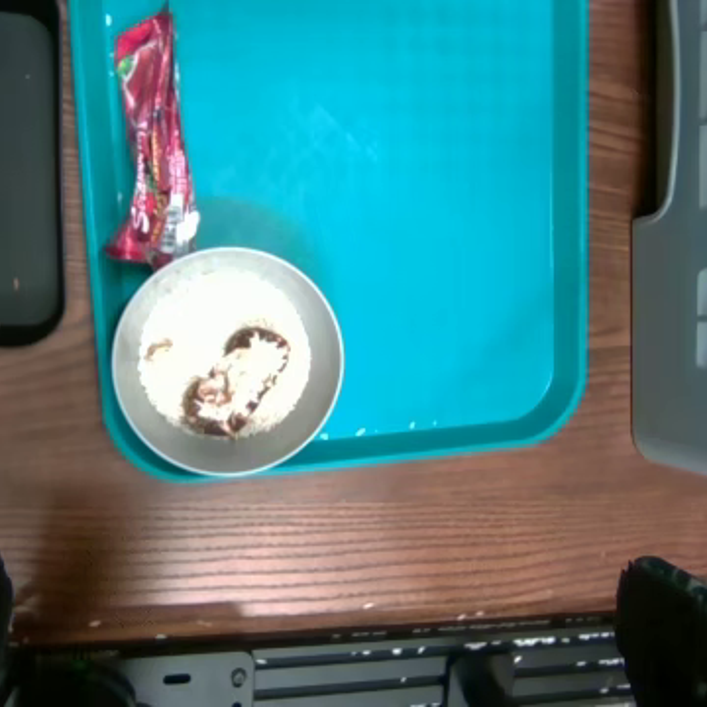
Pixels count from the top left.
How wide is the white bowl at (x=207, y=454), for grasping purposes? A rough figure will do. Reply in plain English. About 12 cm across.
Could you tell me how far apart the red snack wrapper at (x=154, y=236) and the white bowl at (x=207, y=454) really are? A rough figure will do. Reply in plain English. ~12 cm
